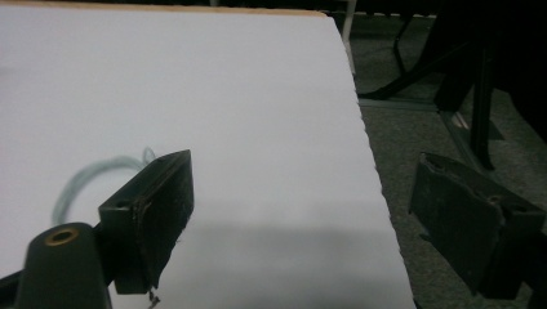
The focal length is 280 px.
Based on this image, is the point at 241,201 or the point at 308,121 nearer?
the point at 241,201

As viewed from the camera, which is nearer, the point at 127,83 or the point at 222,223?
the point at 222,223

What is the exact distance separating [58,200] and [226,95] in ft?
0.438

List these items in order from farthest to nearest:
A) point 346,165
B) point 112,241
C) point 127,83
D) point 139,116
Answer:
point 127,83 → point 139,116 → point 346,165 → point 112,241

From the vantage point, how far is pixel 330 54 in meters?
0.287

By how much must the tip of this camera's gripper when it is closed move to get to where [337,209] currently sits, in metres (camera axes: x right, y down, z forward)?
(0.027, 0.024, 0.045)

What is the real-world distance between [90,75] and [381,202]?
26.0 cm

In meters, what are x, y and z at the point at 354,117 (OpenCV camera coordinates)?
(0.062, -0.028, 0.216)

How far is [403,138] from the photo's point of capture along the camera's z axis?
1.131 meters

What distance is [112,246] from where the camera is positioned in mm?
63

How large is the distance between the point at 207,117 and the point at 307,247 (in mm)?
122

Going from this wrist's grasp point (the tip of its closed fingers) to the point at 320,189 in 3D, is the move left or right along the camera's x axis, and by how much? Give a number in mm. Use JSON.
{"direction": "right", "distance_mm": 19}

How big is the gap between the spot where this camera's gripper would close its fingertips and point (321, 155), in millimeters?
78

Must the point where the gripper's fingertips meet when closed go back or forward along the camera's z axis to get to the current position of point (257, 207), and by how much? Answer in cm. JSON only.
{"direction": "forward", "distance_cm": 4.4}

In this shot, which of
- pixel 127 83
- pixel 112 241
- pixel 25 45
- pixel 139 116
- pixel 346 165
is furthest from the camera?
pixel 25 45

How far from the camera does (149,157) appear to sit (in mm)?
180

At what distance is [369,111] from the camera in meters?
1.248

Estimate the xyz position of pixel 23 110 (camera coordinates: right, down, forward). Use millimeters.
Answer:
(-189, -34, 211)

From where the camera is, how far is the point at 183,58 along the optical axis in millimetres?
273

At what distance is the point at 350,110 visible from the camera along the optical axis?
0.223 m

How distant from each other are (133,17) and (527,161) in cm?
131.8

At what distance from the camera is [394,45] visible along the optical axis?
1.705m

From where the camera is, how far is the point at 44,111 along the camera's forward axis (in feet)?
0.692

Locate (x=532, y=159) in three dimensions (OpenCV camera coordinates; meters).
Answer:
(0.963, 0.018, 1.035)

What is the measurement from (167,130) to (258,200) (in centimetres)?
8.8

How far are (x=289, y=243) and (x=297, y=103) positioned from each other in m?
0.121

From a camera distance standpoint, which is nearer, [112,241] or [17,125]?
[112,241]
